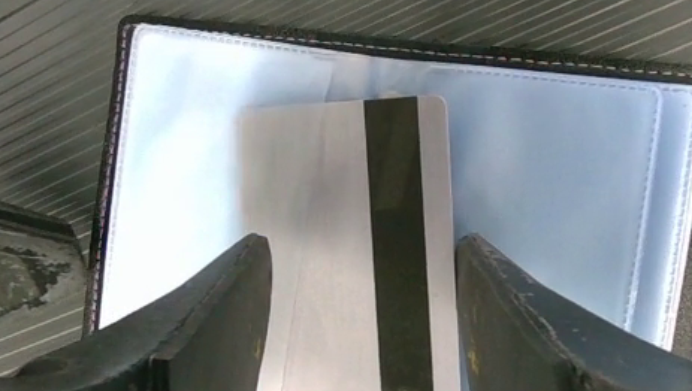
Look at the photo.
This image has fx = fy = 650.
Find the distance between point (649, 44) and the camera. about 143 millimeters
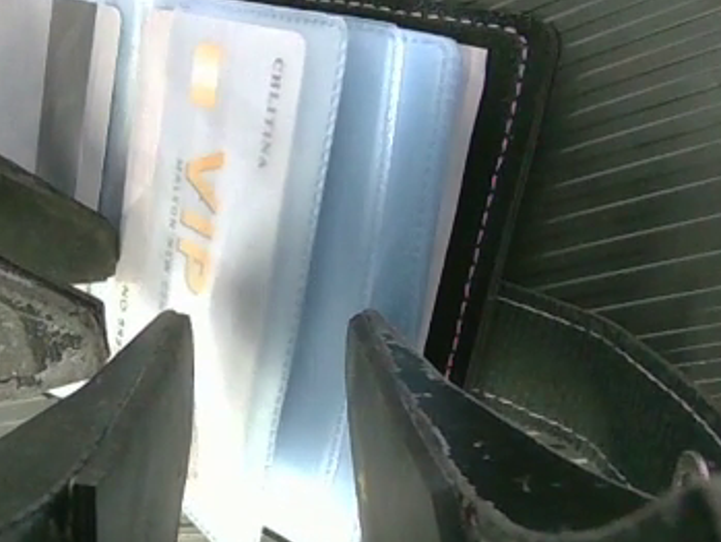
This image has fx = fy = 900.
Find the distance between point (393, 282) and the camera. about 147 millimeters
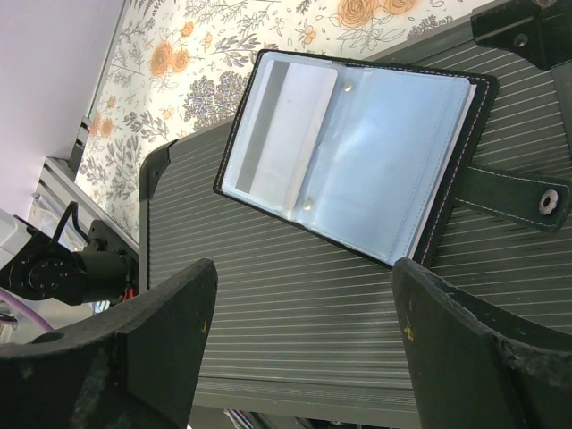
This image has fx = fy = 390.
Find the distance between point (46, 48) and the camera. about 610 millimeters
